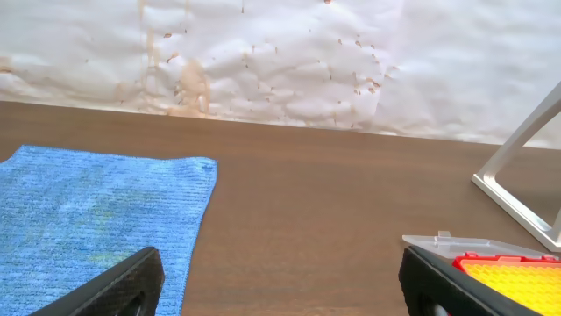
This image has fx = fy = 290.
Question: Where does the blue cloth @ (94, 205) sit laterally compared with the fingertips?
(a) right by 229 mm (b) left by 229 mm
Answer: b

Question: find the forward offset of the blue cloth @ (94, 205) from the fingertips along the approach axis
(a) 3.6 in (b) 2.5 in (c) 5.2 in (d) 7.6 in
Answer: d

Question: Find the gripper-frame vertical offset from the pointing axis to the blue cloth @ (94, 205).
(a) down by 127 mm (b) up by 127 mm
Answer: a

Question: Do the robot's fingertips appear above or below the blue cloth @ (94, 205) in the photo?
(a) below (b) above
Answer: a

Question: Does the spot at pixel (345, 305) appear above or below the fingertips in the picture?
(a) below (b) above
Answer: a

